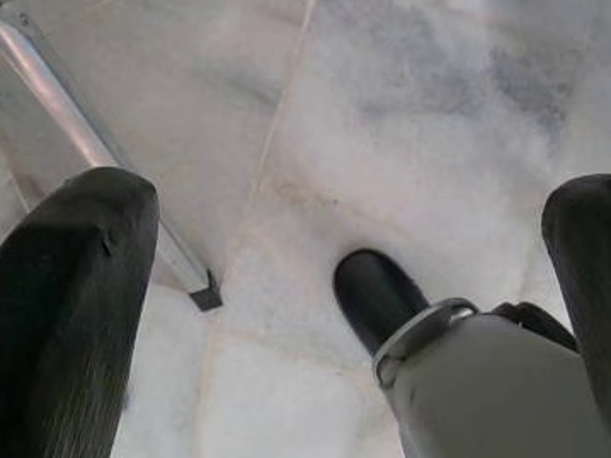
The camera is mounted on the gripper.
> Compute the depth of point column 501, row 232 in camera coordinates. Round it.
65 centimetres
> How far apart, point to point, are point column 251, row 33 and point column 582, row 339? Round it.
61 centimetres
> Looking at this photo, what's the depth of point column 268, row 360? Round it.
66 centimetres
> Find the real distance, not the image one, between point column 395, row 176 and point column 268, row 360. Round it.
21 centimetres
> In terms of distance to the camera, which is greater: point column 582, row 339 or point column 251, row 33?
point column 251, row 33
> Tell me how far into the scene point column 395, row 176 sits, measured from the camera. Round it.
65 centimetres
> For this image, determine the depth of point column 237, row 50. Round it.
66 centimetres
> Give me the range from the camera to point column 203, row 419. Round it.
67 centimetres
